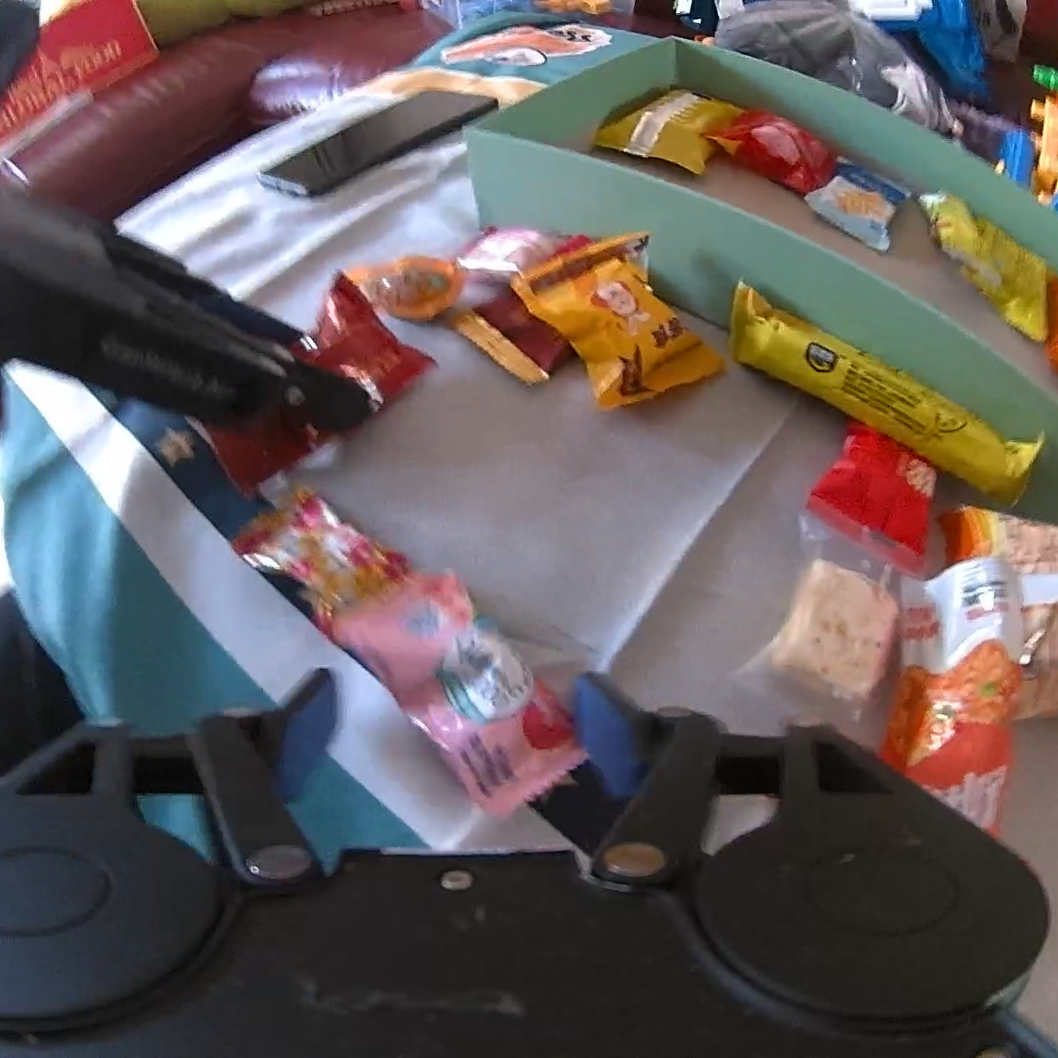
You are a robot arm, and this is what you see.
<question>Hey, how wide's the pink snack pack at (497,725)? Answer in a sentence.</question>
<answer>The pink snack pack at (497,725) measures 1.2 in across.</answer>
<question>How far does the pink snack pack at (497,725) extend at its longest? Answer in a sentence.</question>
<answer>Measured end to end, the pink snack pack at (497,725) is approximately 2.7 in.</answer>
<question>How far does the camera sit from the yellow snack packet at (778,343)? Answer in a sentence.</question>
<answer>The yellow snack packet at (778,343) has a depth from the camera of 7.5 in.</answer>
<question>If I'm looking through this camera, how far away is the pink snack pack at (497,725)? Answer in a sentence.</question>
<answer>Measured from the camera, the pink snack pack at (497,725) is 5.8 in away.</answer>
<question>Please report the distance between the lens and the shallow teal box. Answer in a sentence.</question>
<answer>The scene depth at the shallow teal box is 6.1 in.</answer>
